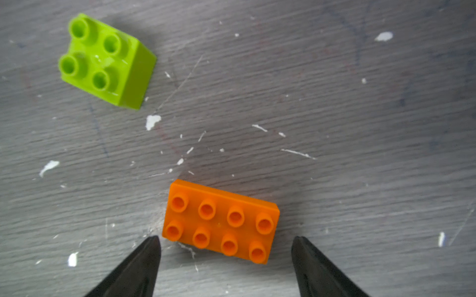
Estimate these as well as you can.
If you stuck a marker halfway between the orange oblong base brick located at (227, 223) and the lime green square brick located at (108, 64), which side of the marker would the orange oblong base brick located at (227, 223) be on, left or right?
right

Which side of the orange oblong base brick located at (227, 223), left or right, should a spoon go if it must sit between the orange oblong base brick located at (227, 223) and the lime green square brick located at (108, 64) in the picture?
left

